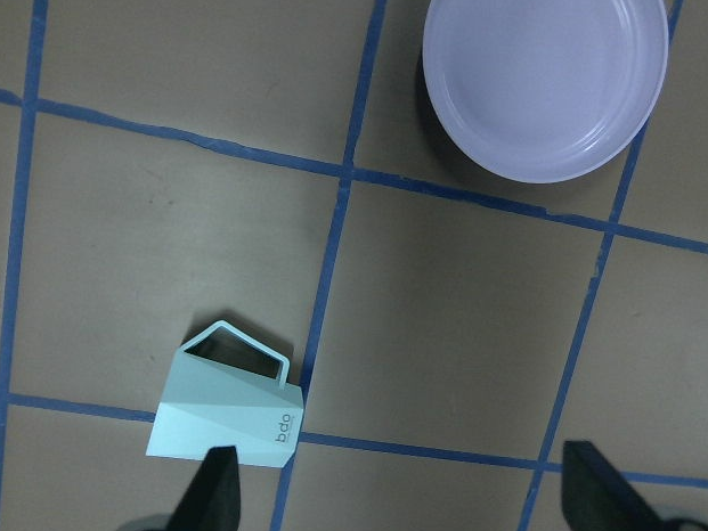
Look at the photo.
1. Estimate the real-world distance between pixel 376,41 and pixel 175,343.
294 mm
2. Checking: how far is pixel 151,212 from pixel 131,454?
211 mm
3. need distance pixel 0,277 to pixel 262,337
208 mm
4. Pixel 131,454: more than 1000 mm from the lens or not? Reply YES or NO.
NO
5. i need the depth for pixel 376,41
411 mm
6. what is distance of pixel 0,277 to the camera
413 mm
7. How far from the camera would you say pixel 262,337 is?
451 mm
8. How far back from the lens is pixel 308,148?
422 mm
